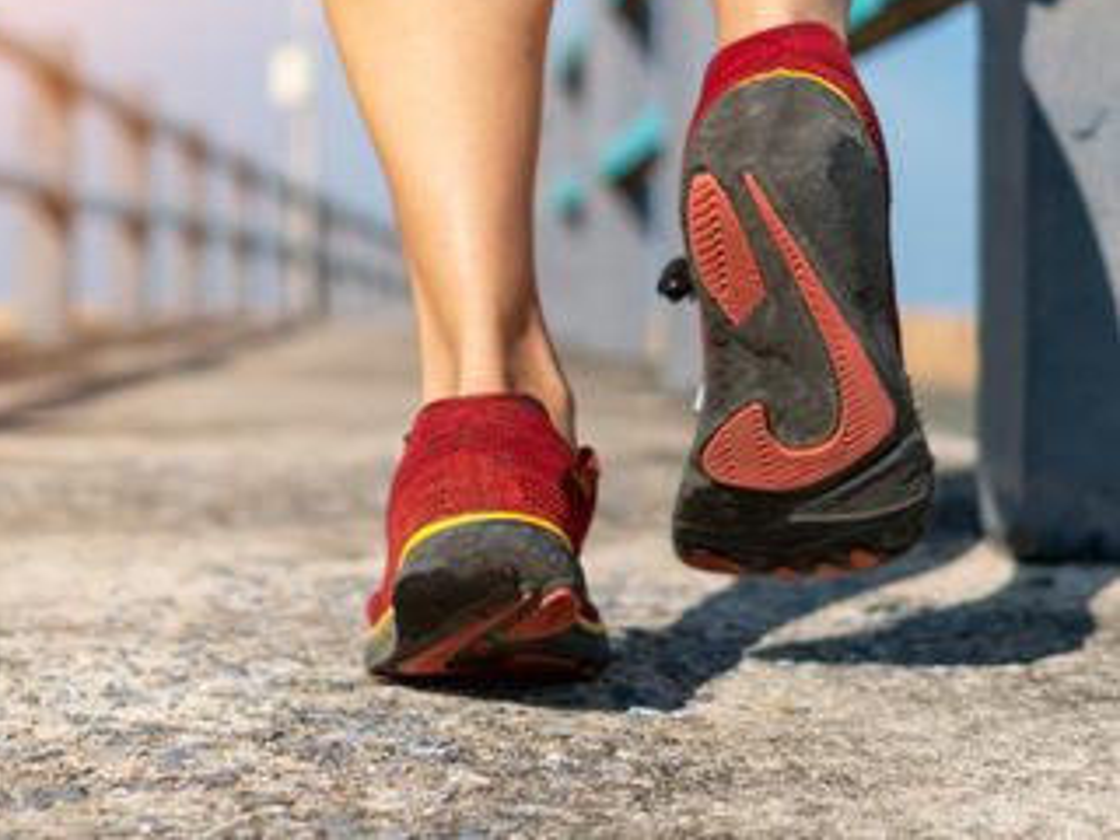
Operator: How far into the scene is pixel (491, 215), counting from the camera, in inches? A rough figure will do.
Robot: 45 inches
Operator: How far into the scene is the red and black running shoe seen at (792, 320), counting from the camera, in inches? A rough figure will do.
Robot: 43 inches
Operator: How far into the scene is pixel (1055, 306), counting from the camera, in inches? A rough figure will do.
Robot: 56 inches
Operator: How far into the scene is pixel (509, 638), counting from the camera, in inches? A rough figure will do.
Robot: 42 inches
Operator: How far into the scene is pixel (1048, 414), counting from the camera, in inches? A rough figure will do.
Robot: 56 inches
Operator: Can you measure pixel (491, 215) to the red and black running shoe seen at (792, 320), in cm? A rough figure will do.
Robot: 14 centimeters
